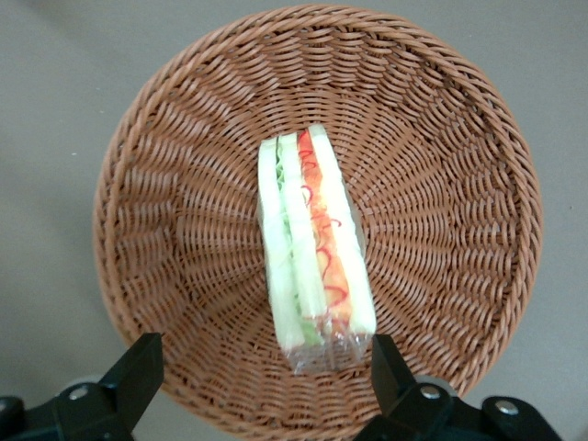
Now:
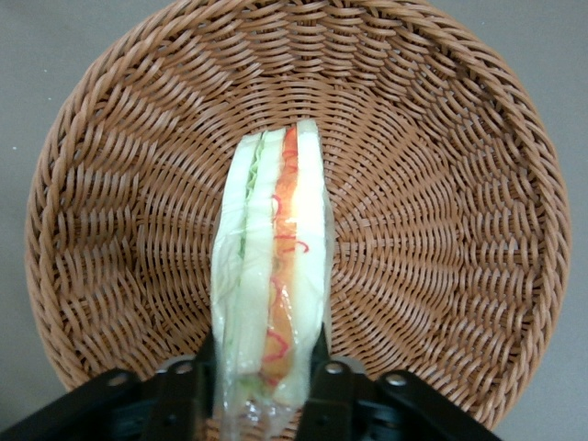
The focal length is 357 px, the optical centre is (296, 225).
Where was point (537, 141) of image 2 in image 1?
[512, 140]
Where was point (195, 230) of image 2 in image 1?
[225, 219]
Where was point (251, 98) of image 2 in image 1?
[270, 107]
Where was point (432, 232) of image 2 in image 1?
[426, 219]
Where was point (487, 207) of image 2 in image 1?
[474, 196]
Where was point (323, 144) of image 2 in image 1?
[332, 145]
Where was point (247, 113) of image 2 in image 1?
[267, 120]
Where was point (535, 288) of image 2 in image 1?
[513, 263]
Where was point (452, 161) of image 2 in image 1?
[443, 157]
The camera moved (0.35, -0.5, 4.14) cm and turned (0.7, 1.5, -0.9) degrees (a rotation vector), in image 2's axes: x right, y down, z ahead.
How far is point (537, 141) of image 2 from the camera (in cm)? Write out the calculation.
Match in image 1: (512, 140)
Lens distortion: small
Corrected for the turn = (512, 140) rotated by (-0.7, -1.5, 0.9) degrees = (500, 149)
Disparity in x = 500 − 537 = -37 px
Pixels from centre = 500 − 296 = 204 px
Depth = (focal length × move right − pixels from centre × move ahead) / disparity = (357 × 0.35 − 204 × 4.14) / (-37) = (124.95 − 844.56) / (-37) = -719.61 / (-37) = 19.4 cm
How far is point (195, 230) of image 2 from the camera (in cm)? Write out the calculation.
Match in image 1: (225, 219)
Lens distortion: small
Corrected for the turn = (225, 219) rotated by (-0.7, -1.5, 0.9) degrees = (215, 222)
Disparity in x = 215 − 195 = 20 px
Pixels from centre = 215 − 296 = -81 px
Depth = (focal length × move right − pixels from centre × move ahead) / disparity = (357 × 0.35 − (-81) × 4.14) / 20 = (124.95 − (-335.34)) / 20 = 460.29 / 20 = 23.0 cm
